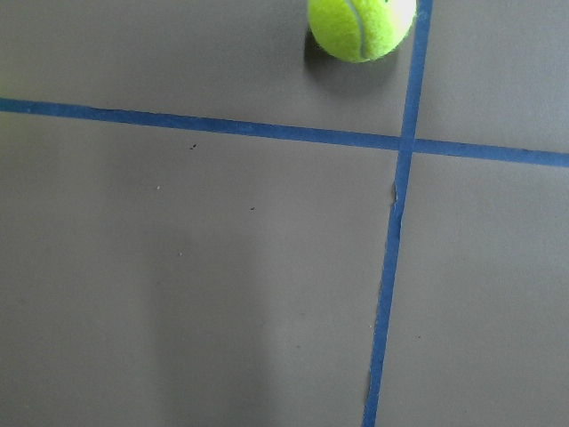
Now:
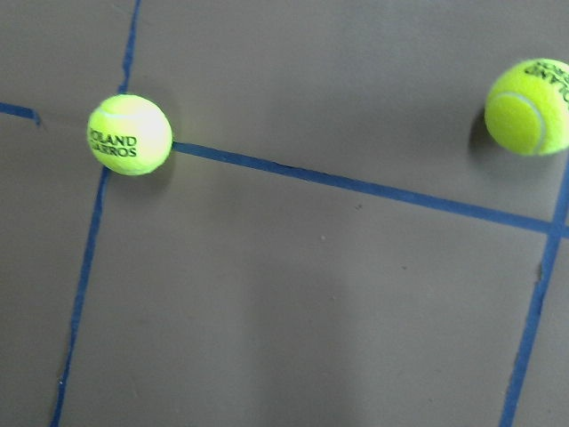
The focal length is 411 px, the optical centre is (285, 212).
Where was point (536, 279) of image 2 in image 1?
[391, 201]
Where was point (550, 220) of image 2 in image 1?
[399, 134]
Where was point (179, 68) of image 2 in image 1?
out of view
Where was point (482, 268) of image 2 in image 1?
[334, 197]
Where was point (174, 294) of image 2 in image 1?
out of view
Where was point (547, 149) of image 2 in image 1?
[374, 51]
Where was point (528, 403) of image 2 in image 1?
[398, 332]
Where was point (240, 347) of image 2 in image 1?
[86, 325]
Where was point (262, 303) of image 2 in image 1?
[103, 273]
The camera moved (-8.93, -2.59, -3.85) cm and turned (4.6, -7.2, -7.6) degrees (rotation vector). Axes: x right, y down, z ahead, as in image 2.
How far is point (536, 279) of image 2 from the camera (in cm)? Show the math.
In image 1: (391, 201)
Lens distortion: small
Without the rotation = (391, 201) rotated by (-4.6, 7.2, 7.6) degrees = (447, 252)
Parallax in x = 447 - 536 = -89 px
Pixels from centre = 447 - 285 = 162 px
Depth = (focal length × move right - pixels from centre × move ahead) / parallax = (411 × (-8.93) - 162 × (-3.85)) / (-89) = (-3670.23 - (-623.7)) / (-89) = -3046.53 / (-89) = 34.2 cm
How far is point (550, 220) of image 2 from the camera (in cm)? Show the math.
In image 1: (399, 134)
Lens distortion: small
Without the rotation = (399, 134) rotated by (-4.6, 7.2, 7.6) degrees = (463, 185)
Parallax in x = 463 - 550 = -87 px
Pixels from centre = 463 - 285 = 178 px
Depth = (focal length × move right - pixels from centre × move ahead) / parallax = (411 × (-8.93) - 178 × (-3.85)) / (-87) = (-3670.23 - (-685.3)) / (-87) = -2984.93 / (-87) = 34.3 cm
